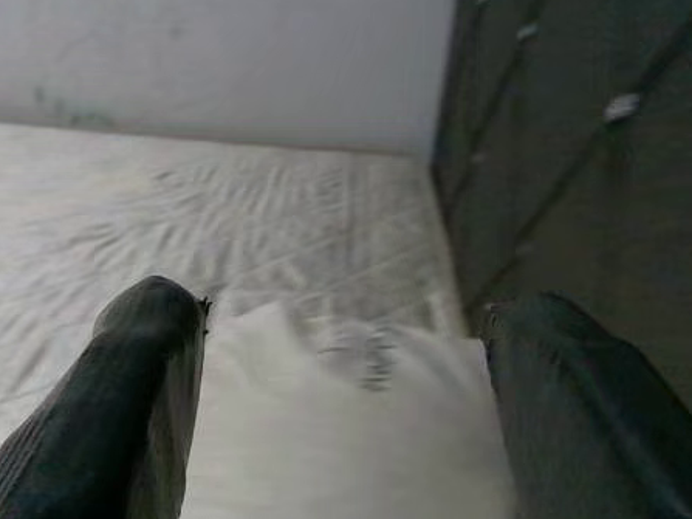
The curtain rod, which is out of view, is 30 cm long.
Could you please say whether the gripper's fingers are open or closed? The fingers are open, with a wide gap between them.
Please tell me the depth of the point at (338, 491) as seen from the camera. About 36.4 centimeters.
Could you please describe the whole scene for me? A piece of white fabric, which looks like a shirt, lies between two dark gripper fingers on a pale, wrinkled surface. A plain light-coloured wall is behind it, and a dark padded panel with diagonal lines and shiny studs stands on the right. The picture is somewhat blurry.
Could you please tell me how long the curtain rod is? The curtain rod is 30 cm long.
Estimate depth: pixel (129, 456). About 6.0 centimeters.
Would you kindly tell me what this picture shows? It shows a robot gripper's view of a white cloth item, probably a shirt, on a wrinkled pale surface beside a dark studded panel.
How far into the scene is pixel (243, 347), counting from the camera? About 54.1 centimeters.
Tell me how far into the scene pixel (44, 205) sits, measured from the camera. About 97.5 centimeters.
